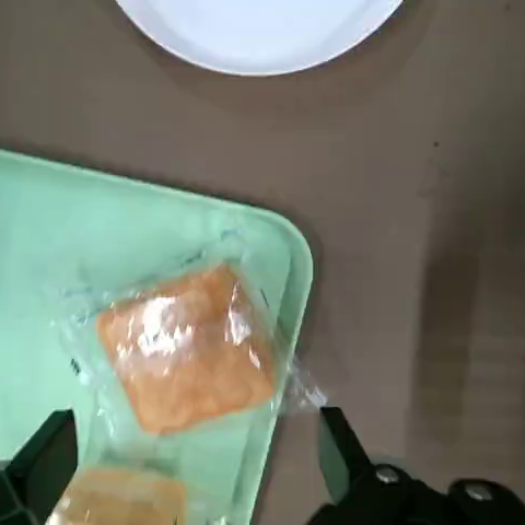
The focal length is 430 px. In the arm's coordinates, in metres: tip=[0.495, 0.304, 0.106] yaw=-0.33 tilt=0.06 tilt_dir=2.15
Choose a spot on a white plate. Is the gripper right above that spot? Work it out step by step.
White plate: pixel (256, 27)
Spot straight below the gripper: (214, 359)
Gap right in the image ~ 0.023 m
Gap up in the image ~ 0.179 m
Image right, in the arm's axes = (cos(yaw), sin(yaw)) = (cos(-0.33), sin(-0.33)) = (0.946, -0.324)
Image up, in the arm's axes = (-sin(yaw), cos(yaw)) = (0.324, 0.946)
Move = gap right * image right + gap up * image up = 0.023 * (0.946, -0.324) + 0.179 * (0.324, 0.946) = (0.080, 0.162) m
Target = tip + move = (0.495, 0.304) + (0.080, 0.162) = (0.575, 0.466) m
Length of the move = sqrt(0.080**2 + 0.162**2) = 0.181 m
Lined up (within 0.02 m)? 0.181 >= 0.02, so no
